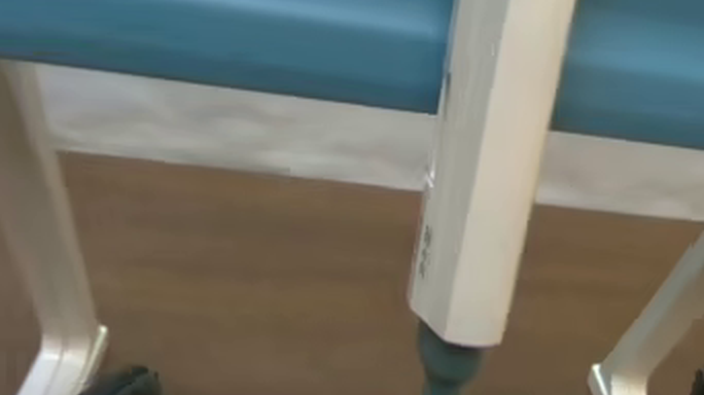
Prompt: If the end effector should aim straight at the hanging pipette at pixel [501, 101], what in-plane move is needed? A rough figure will do.
Response: 1 cm to the right and 2 cm up in the gripper's frame.

